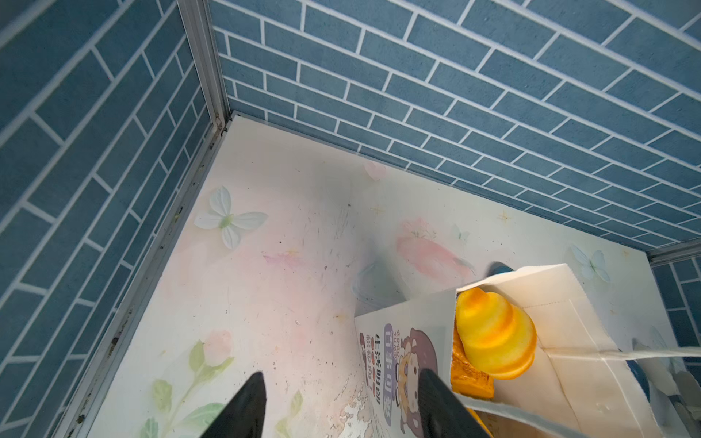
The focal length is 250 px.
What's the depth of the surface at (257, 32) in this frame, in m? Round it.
0.39m
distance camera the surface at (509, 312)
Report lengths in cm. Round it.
22cm
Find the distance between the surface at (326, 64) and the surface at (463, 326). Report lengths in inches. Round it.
17in
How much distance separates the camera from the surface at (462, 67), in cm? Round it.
38cm
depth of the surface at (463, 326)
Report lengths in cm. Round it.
24cm
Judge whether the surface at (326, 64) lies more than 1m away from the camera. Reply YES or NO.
NO
